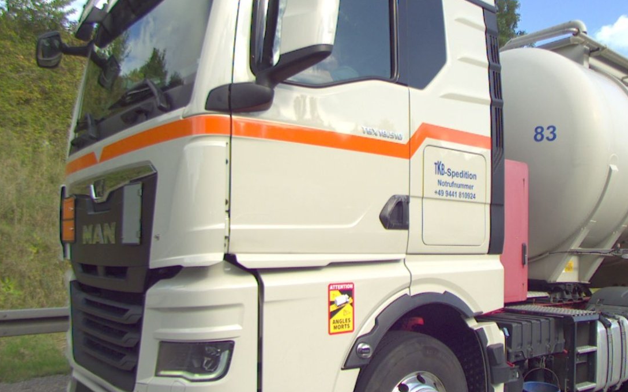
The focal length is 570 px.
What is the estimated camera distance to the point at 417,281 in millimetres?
3203

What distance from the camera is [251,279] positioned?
8.58ft

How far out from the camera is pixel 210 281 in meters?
2.63

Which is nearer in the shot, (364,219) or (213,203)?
(213,203)

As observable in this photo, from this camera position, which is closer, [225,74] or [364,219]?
[225,74]

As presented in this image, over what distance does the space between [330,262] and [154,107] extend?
1151mm

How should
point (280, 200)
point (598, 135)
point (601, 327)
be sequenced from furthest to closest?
point (598, 135), point (601, 327), point (280, 200)

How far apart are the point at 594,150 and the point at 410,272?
2.80m

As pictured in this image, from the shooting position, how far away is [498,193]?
12.1 ft

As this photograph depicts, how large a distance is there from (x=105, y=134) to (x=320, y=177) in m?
1.44

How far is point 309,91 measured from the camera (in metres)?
2.87

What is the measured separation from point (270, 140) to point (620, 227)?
4429 millimetres

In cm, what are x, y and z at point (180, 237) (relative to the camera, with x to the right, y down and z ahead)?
(-59, 18, 258)

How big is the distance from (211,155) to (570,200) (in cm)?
375

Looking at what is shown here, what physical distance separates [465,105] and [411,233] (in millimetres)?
909

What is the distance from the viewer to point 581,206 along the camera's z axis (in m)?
5.10

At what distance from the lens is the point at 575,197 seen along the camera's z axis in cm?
507

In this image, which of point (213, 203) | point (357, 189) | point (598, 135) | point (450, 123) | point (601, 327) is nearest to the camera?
point (213, 203)

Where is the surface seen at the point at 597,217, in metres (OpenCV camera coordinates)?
(2.65, 0.19, 5.23)

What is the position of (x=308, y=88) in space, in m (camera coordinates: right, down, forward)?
(-0.02, -0.50, 2.85)

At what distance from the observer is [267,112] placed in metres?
2.72

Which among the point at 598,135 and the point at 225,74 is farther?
the point at 598,135

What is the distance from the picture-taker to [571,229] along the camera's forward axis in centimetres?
526
